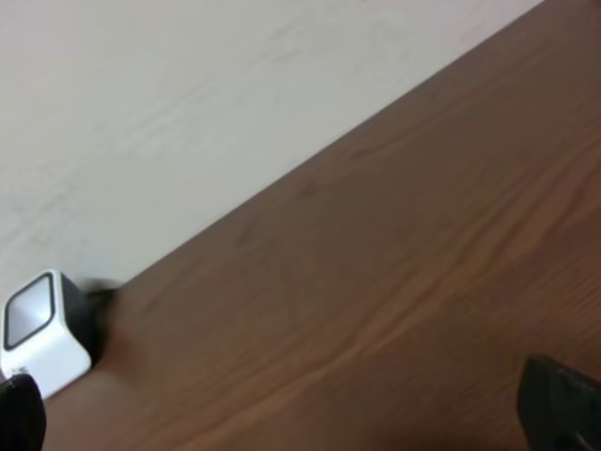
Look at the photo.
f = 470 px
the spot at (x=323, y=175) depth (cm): 55
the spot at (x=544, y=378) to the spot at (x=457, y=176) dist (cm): 34
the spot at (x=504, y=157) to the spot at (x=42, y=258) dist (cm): 54
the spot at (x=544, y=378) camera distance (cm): 9
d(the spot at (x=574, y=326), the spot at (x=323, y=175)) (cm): 34
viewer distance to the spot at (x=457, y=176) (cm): 41
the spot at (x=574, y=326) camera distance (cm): 26
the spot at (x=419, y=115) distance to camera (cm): 54
